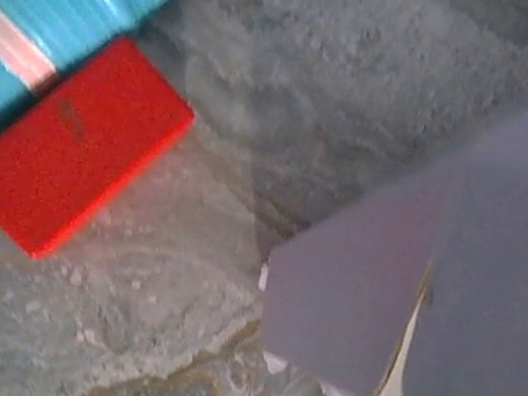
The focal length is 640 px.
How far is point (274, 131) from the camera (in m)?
0.22
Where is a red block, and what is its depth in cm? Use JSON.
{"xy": [48, 173], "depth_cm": 17.0}
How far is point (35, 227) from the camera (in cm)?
16.9
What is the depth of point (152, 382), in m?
0.21
